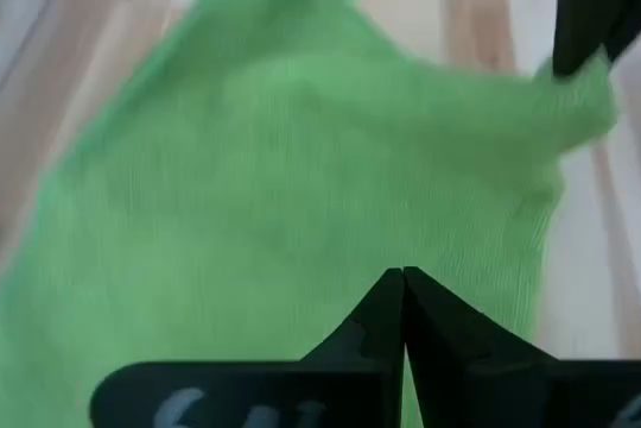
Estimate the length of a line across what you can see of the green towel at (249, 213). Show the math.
Real size: about 22.5 cm
Opposite edges: (33, 213), (551, 213)
Apparent size = 551 - 33 = 518 px
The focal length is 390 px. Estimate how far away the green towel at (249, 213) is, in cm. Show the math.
Depth = focal length * real size / apparent size = 390 * 22.5 / 518 = 16.9 cm
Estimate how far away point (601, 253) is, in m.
0.17
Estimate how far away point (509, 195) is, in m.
0.18
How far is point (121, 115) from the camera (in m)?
0.18
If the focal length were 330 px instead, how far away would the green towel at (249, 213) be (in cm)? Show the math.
Depth = focal length * real size / apparent size = 330 * 22.5 / 518 = 14.3 cm
